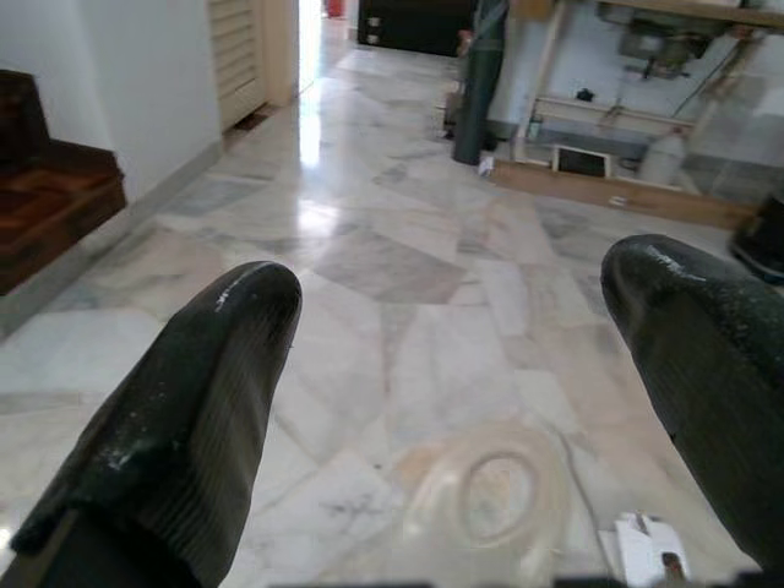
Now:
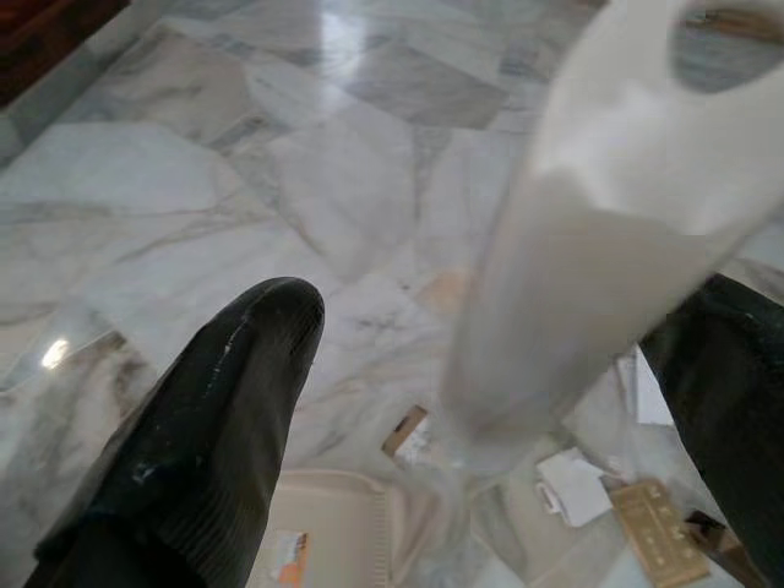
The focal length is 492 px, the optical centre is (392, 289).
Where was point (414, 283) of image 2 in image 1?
[387, 462]
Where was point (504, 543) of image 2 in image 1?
out of view
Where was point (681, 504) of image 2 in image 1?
out of view
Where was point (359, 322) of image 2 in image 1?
[332, 508]
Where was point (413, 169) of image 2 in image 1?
[382, 344]
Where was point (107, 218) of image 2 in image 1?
[76, 406]
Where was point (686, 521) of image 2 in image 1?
out of view
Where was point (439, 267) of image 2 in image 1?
[411, 442]
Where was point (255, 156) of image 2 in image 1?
hidden
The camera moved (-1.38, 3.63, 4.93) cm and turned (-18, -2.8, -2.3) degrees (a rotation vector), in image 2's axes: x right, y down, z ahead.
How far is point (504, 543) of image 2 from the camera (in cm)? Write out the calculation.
In image 1: out of view, so can't triangulate
Depth by eye ≈ 76.4 cm
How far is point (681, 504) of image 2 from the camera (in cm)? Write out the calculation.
In image 1: out of view, so can't triangulate
Depth by eye ≈ 83.0 cm
